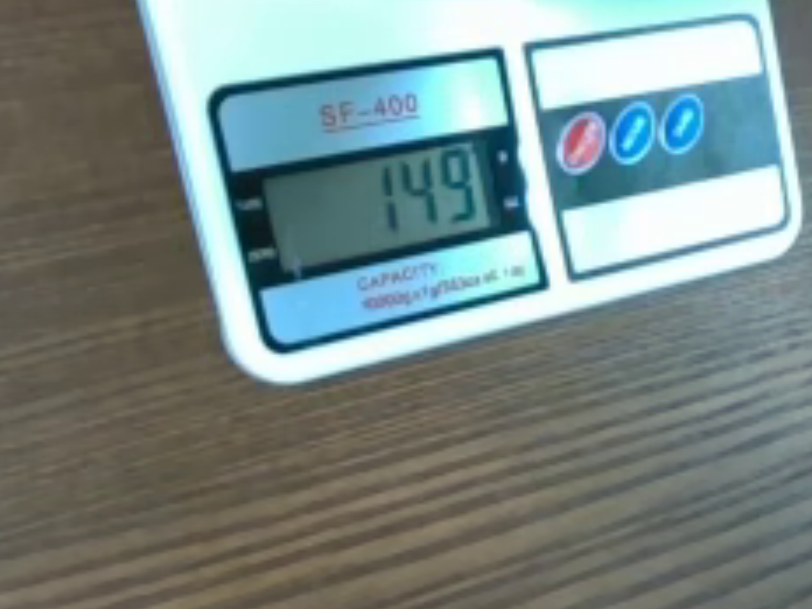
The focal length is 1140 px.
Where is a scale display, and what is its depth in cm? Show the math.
Location: (383, 204)
Endpoints: (274, 226), (487, 185)
Size in pixels = √((487 - 274)² + (226 - 185)²) = 217 px
Physical size ≈ 4.8 cm
Distance from the camera = focal length · physical size / size in pixels = 1140 · 4.8 / 217 = 25.2 cm
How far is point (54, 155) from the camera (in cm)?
23.5
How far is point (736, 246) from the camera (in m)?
0.287
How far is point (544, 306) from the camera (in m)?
0.264
